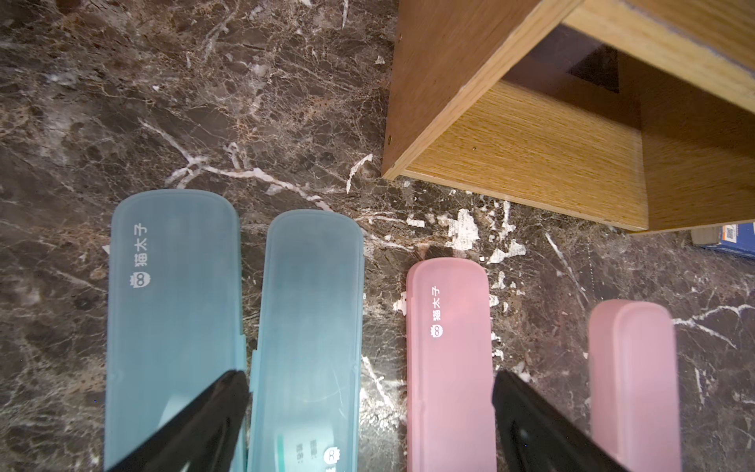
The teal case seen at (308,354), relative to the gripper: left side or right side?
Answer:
left
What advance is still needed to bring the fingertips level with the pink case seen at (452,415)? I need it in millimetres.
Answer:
approximately 66 mm
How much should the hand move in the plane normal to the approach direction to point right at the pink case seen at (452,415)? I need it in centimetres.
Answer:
right: 6.7 cm, down: 12.9 cm
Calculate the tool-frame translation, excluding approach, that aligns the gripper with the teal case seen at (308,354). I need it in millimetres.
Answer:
left: 44 mm, down: 71 mm
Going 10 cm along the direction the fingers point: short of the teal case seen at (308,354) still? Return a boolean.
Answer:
false
